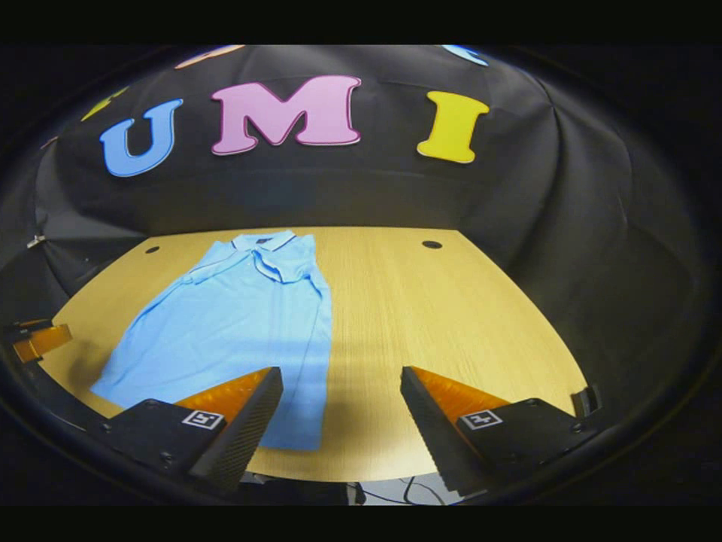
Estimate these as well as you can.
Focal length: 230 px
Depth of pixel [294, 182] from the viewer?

0.576 meters.

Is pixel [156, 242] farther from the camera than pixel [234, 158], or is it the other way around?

Pixel [156, 242].

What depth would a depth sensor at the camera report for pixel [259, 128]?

0.414 meters.

